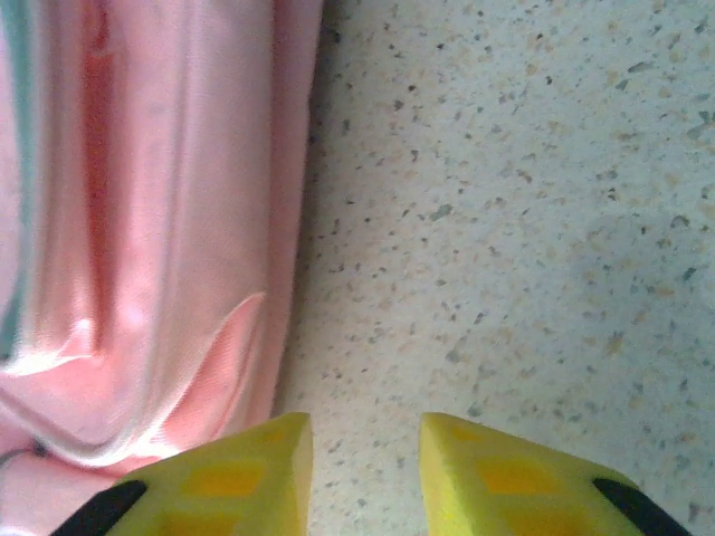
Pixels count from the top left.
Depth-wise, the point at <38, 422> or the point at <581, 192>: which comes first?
The point at <581, 192>.
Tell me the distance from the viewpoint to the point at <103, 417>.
0.129m.
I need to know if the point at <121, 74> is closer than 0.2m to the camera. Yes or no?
Yes.
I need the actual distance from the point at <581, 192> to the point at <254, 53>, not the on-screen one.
0.092m.
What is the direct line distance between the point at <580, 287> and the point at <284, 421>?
0.083m.
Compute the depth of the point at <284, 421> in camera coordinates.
0.084m.
